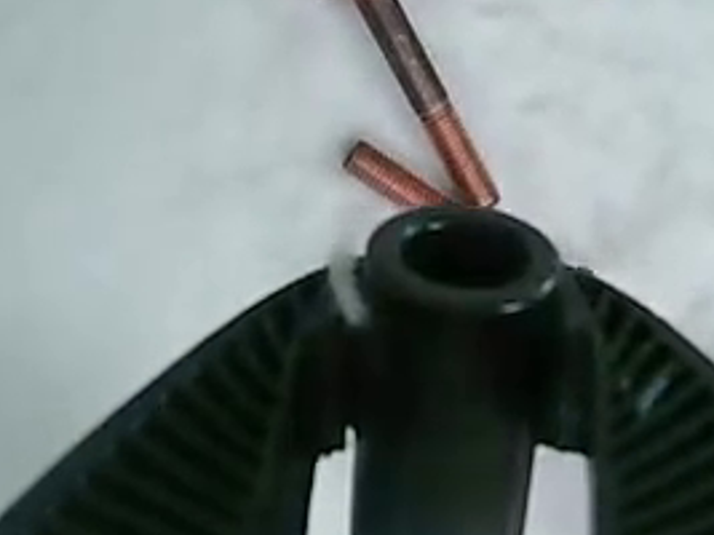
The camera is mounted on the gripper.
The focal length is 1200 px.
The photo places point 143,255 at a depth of 29.1 centimetres.
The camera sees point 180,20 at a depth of 29.3 centimetres.
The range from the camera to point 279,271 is 29.7 centimetres.
